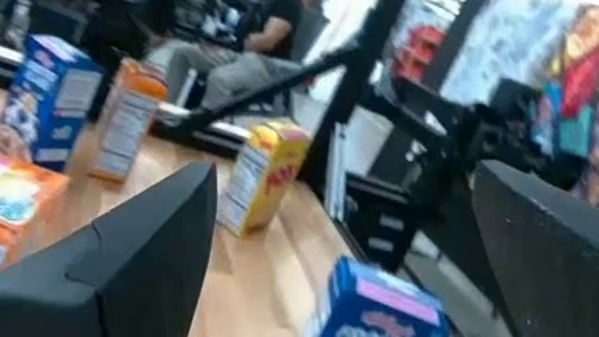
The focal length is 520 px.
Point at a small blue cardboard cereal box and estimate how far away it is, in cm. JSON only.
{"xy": [58, 75], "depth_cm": 49.0}
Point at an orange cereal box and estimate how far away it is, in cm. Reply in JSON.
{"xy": [136, 96], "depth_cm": 54.8}
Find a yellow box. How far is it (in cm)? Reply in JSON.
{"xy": [272, 155], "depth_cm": 55.7}
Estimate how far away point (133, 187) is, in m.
0.579
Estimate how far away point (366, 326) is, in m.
0.313
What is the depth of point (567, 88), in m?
2.630
